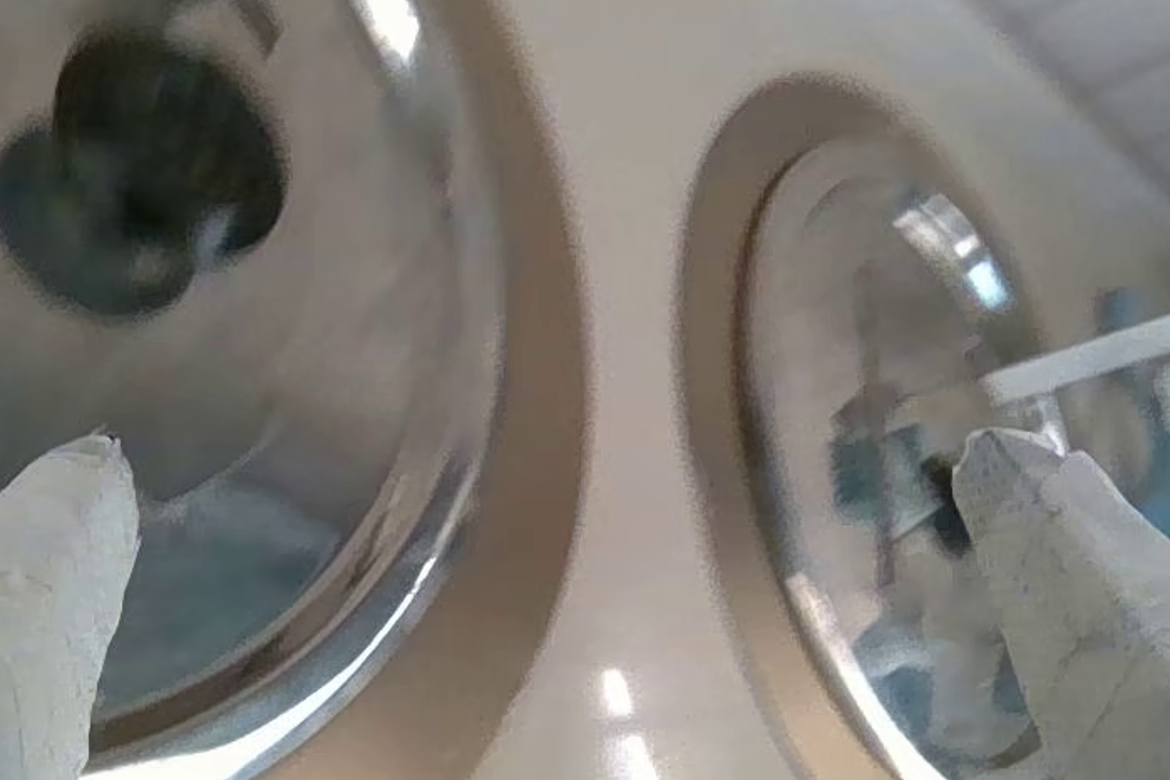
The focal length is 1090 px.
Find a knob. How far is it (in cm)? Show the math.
Location: (138, 181)
Endpoints: (46, 115), (243, 254)
Size in the image = √((243 − 46)² + (254 − 115)²) = 241 px
Physical size ≈ 4.5 cm
Distance = focal length × physical size ÷ size in the image = 1090 × 4.5 ÷ 241 = 20.4 cm
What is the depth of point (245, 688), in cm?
20.9
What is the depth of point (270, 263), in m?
0.23
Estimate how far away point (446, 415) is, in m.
0.26
